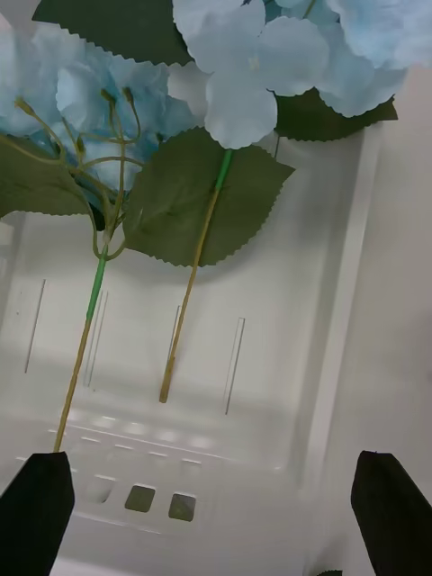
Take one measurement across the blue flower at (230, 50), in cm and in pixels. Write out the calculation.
Real size ≈ 4.4 cm
Edge pixels: (202, 24), (277, 94)
Size in pixels = √((277 − 202)² + (94 − 24)²) = 103 px
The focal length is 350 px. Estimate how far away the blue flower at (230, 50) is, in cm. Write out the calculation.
Depth = focal length × real size / size in pixels = 350 × 4.4 / 103 = 15.0 cm
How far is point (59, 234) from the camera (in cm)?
27.6
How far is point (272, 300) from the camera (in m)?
0.269
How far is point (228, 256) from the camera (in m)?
0.270
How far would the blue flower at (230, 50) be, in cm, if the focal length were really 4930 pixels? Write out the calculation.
Depth = focal length × real size / size in pixels = 4930 × 4.4 / 103 = 210.6 cm
